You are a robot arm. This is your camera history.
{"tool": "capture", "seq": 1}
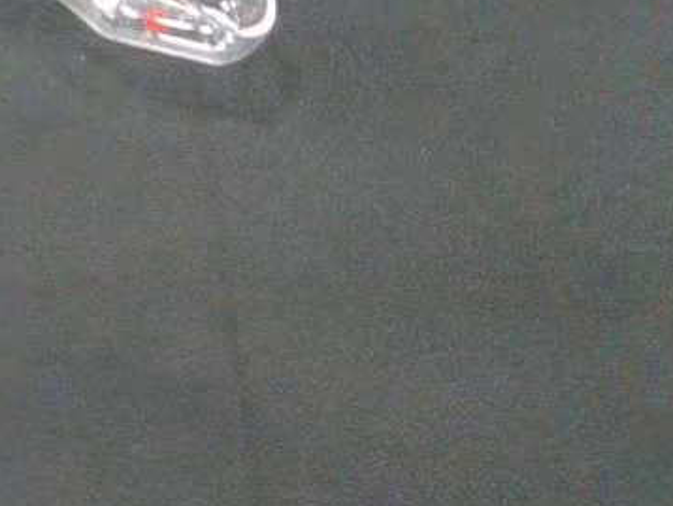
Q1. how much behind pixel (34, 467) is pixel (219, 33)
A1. approx. 7.8 cm

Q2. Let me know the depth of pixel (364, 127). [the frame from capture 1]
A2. approx. 35.2 cm

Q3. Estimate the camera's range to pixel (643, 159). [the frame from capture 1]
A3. approx. 38.4 cm

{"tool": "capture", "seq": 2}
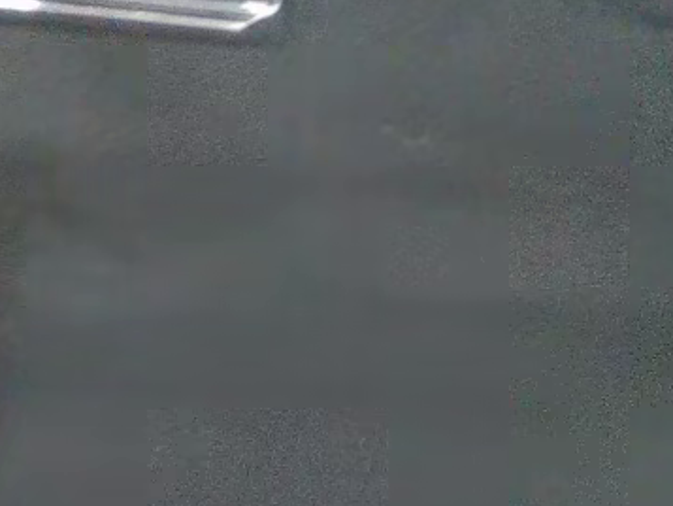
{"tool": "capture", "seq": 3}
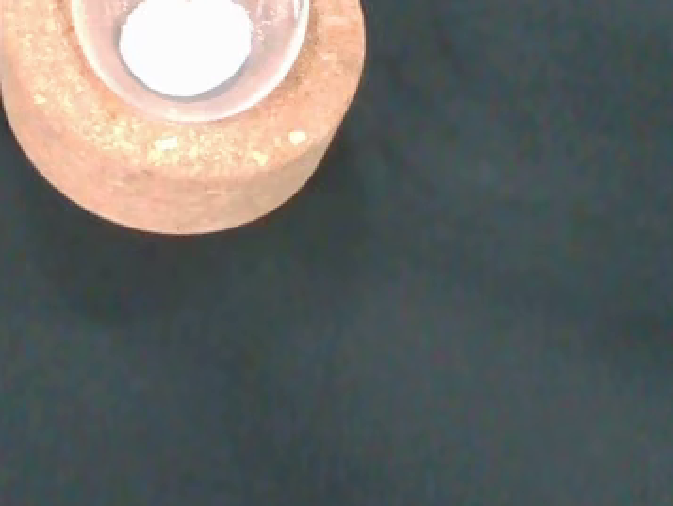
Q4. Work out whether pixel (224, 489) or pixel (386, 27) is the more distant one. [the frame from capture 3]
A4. pixel (386, 27)

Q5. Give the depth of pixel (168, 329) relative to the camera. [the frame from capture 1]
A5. approx. 29.6 cm

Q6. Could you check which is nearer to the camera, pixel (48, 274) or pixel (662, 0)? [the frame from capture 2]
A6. pixel (48, 274)

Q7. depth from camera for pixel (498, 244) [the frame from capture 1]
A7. approx. 34.6 cm

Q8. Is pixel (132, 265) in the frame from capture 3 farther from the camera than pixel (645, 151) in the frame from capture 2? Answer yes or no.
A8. no

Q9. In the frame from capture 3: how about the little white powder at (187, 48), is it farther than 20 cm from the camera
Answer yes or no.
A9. yes

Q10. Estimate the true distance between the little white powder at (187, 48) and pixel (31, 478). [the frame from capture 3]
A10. approx. 9.3 cm

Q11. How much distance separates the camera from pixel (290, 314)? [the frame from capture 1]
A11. approx. 31.0 cm

